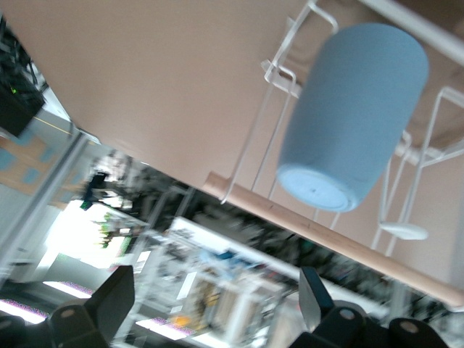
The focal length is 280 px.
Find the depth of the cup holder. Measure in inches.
Seen from the camera, the cup holder lies at a depth of 12.9 in.
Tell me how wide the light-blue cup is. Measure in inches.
To grasp the light-blue cup, the gripper must open about 2.6 in.
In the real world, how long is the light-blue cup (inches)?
The longest side of the light-blue cup is approximately 4.7 in.
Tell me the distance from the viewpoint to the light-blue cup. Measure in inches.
In camera coordinates, the light-blue cup has a depth of 6.2 in.
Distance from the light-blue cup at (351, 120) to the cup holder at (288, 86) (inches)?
Straight-line distance, the cup holder to the light-blue cup: 7.4 in.
